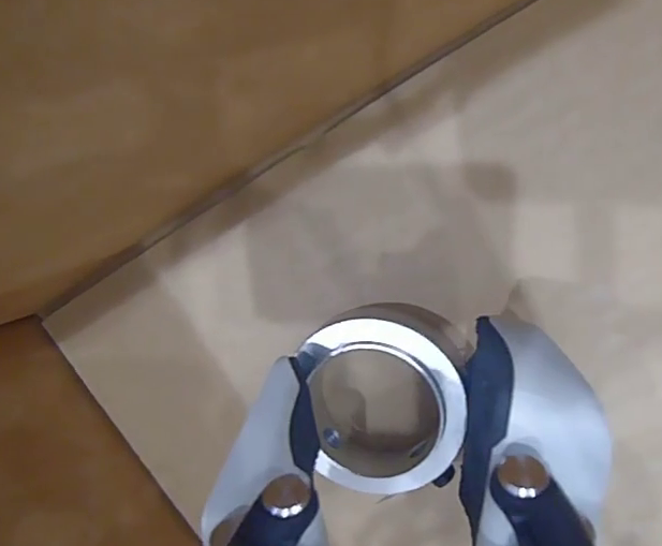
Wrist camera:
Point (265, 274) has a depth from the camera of 136 millimeters.
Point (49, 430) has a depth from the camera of 143 millimeters.
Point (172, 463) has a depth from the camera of 154 millimeters.
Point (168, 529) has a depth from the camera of 154 millimeters.
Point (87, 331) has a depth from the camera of 154 millimeters.
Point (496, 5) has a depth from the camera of 112 millimeters.
